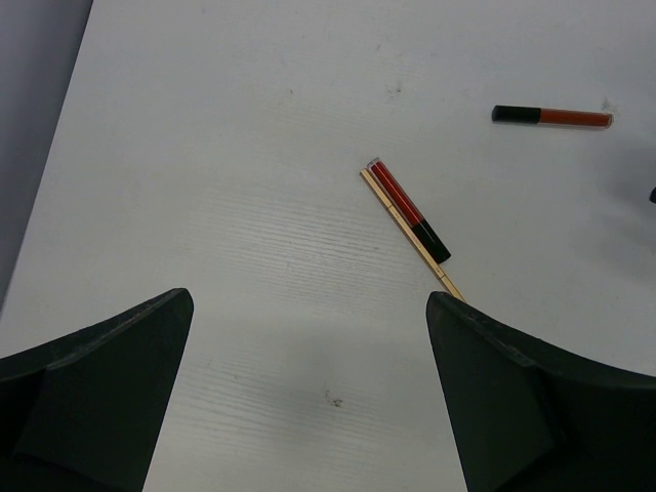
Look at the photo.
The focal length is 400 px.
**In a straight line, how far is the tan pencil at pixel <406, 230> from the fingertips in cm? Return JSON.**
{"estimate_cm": 20.3}

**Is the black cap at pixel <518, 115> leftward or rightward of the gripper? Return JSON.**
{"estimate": "right"}

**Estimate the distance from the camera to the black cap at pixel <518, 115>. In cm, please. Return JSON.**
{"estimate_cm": 34.4}

